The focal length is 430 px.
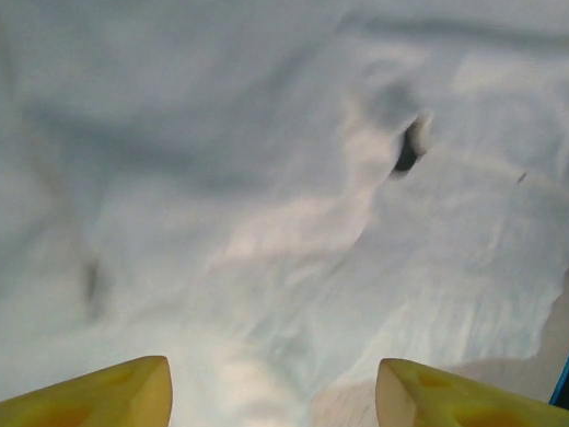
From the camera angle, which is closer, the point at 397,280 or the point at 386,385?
the point at 386,385

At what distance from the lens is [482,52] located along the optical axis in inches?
11.52

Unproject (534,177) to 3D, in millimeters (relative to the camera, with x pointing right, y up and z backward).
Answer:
(228, 32, -397)

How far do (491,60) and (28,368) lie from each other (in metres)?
0.331

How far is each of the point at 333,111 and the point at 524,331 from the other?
0.421 metres

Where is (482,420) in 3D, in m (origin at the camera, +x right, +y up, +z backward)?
(0.033, -0.035, -0.071)

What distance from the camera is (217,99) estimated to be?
7.48 inches

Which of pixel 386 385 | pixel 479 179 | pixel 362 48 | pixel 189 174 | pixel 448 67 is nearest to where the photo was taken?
pixel 386 385

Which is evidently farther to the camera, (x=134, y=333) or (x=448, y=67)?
(x=448, y=67)

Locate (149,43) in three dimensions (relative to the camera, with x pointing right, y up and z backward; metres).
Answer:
(-0.053, 0.067, -0.166)

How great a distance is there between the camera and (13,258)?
15.8cm

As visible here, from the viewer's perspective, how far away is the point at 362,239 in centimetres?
27.8

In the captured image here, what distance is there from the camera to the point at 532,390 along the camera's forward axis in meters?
0.589

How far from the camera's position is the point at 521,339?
50.6 centimetres

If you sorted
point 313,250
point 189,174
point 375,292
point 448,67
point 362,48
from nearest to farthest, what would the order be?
point 189,174 < point 362,48 < point 313,250 < point 448,67 < point 375,292

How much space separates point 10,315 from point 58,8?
117 mm

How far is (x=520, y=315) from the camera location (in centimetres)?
48.1

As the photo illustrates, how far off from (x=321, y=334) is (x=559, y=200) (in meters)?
0.325

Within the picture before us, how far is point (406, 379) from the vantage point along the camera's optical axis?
0.256 ft

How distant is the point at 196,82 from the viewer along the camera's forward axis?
0.182 m

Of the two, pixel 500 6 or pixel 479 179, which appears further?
pixel 479 179

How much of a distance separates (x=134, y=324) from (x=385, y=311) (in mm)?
192

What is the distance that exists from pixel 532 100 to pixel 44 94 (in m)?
0.355
